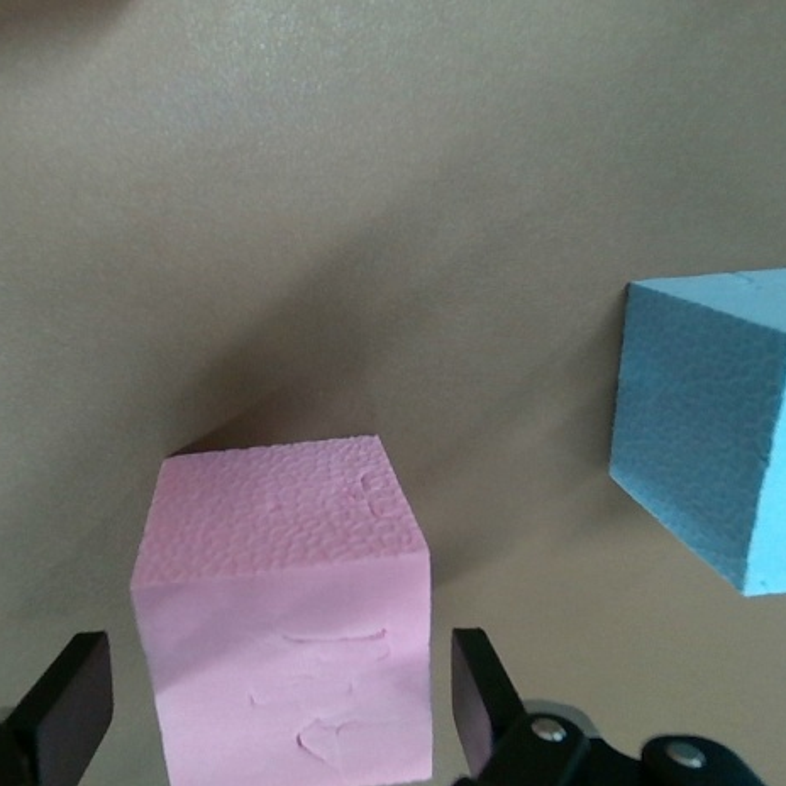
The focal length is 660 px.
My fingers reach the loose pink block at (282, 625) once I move 0cm right, 2cm up and 3cm back.
